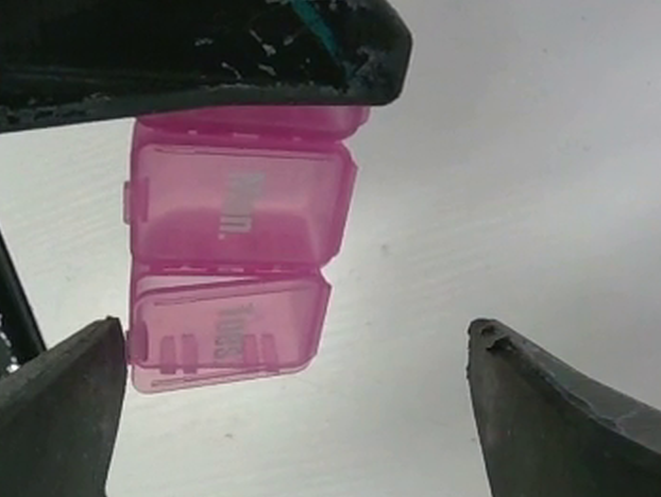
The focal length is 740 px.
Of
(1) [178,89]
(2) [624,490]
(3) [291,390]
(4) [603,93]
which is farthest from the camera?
(3) [291,390]

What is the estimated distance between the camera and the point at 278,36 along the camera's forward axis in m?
0.103

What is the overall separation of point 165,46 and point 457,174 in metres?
0.188

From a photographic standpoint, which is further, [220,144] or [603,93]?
[603,93]

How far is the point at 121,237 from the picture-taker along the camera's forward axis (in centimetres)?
29.5

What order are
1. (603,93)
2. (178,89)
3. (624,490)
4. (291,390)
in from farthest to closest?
1. (291,390)
2. (603,93)
3. (178,89)
4. (624,490)

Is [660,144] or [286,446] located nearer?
[660,144]

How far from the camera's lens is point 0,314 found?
307 mm

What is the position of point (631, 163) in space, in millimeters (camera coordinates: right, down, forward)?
(108, -31, 268)

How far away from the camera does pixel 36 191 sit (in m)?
0.295

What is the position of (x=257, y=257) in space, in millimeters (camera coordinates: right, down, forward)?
(-14, 2, 138)

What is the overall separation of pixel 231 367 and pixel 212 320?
0.014 metres

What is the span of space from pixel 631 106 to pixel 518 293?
0.256 feet

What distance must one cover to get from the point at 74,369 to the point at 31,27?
52mm

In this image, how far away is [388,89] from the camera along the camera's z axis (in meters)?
0.113

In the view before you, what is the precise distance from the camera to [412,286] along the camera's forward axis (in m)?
0.286

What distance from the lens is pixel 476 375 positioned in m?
0.147

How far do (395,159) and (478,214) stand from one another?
0.037m

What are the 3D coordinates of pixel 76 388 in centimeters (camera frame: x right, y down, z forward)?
(-4.1, 2.2, 11.6)

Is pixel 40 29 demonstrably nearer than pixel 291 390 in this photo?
Yes

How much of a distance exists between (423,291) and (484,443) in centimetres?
14.7

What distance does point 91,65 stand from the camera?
0.099 m

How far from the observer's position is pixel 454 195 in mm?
277
